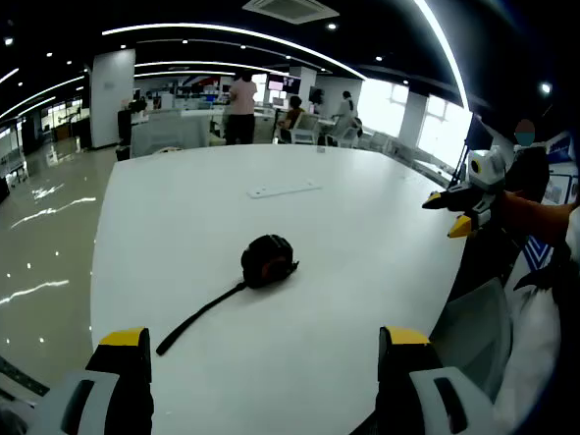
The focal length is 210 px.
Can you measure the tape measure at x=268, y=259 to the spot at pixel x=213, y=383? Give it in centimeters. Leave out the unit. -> 19.9
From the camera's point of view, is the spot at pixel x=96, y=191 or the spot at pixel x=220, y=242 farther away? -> spot at pixel x=96, y=191
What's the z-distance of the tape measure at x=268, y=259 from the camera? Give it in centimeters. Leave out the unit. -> 30.9
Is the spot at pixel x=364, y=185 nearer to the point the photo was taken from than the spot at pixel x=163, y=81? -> Yes.
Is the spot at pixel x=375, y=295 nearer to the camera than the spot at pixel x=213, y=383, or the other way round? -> spot at pixel x=213, y=383
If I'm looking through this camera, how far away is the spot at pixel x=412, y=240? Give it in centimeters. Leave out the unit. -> 58.7
